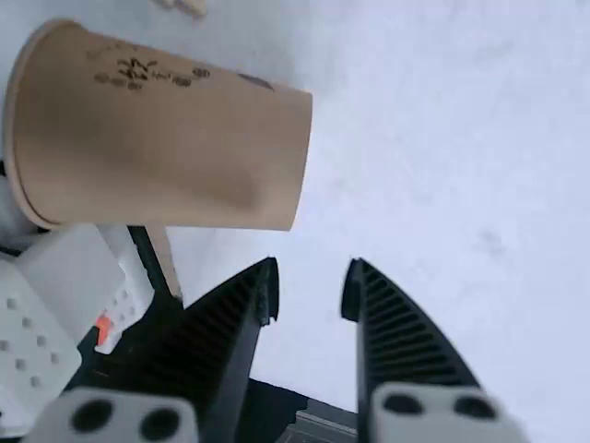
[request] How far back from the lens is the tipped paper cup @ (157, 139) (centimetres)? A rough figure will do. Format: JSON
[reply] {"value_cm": 12}
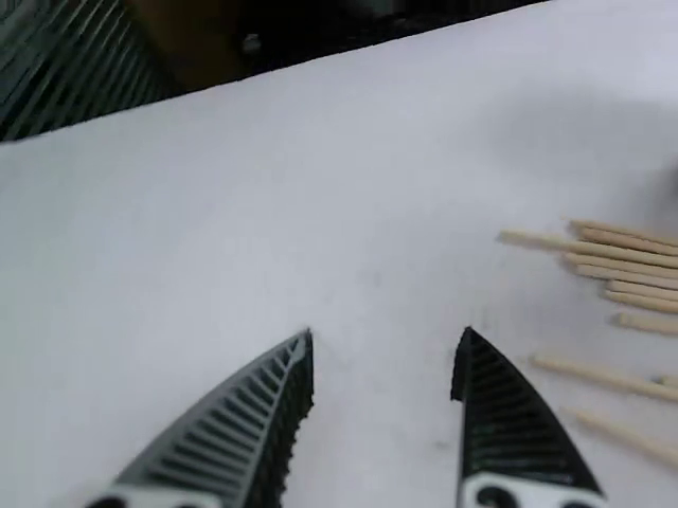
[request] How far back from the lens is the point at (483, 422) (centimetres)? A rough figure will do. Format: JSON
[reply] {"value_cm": 9}
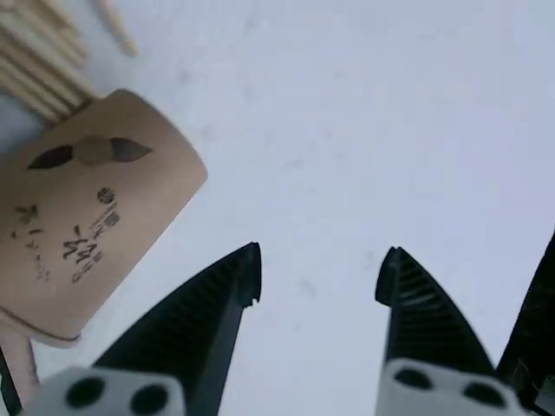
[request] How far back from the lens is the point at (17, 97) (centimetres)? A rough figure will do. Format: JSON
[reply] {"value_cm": 17}
